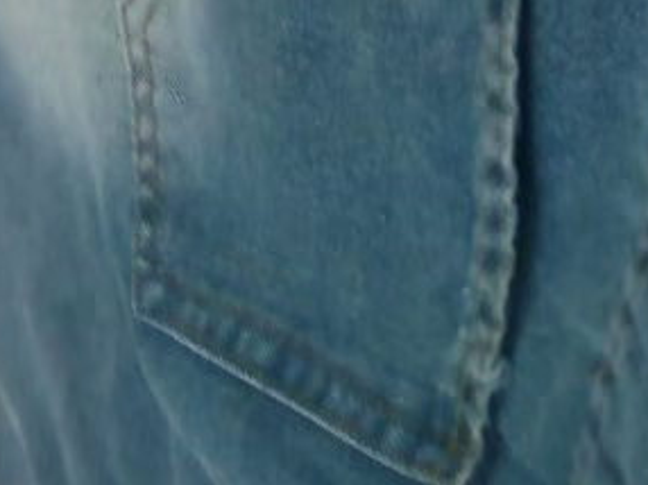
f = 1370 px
Distance of the pocket at (334,157) from the lens?
It's 24.5 centimetres away.

Give an estimate of the distance between the surface at (141,202) and the pocket at (334,157).
It's about 7.6 centimetres.

I want to know how far the surface at (293,32) is from the surface at (266,318).
Somewhere around 5.4 centimetres.

How far is the surface at (266,318) from where the picture was taken?
26.6 centimetres, roughly.

